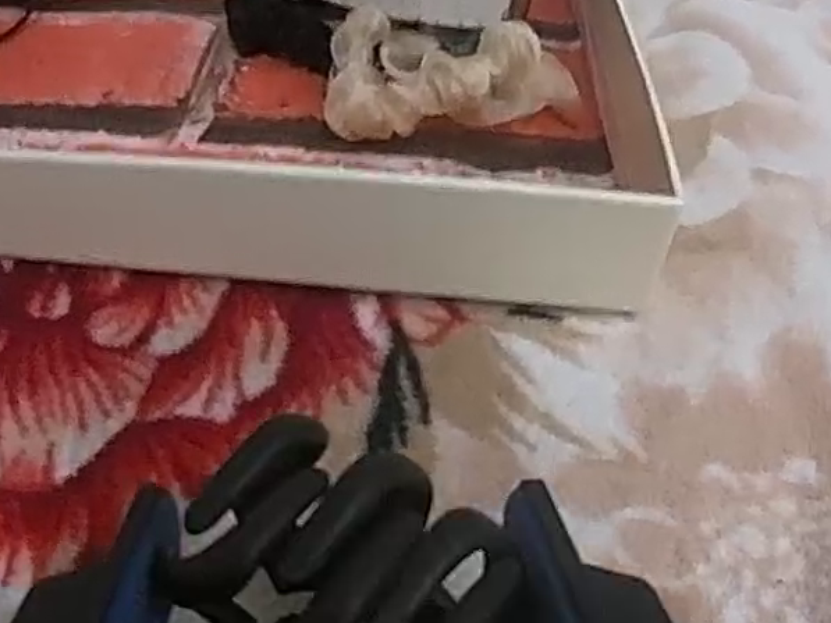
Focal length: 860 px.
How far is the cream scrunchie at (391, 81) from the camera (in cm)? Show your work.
True span ≈ 6.7 cm
Opposite edges: (331, 73), (570, 73)
Span in pixels = 570 - 331 = 239 px
Depth = focal length × true span / span in pixels = 860 × 6.7 / 239 = 24.1 cm
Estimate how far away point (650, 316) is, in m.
0.193
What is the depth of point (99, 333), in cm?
19.1
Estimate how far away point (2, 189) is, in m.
0.184
